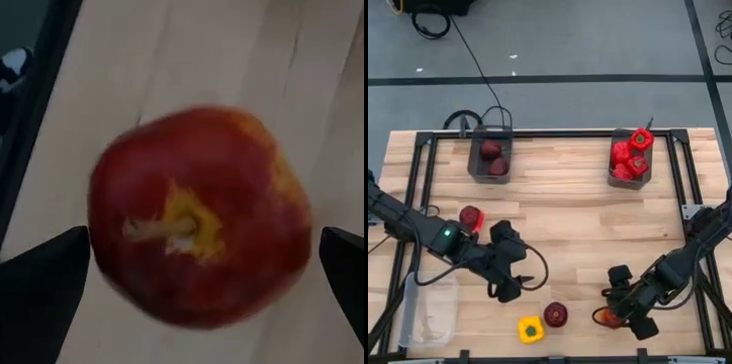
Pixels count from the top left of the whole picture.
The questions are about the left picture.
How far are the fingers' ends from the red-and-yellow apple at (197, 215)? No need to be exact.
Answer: around 1 in
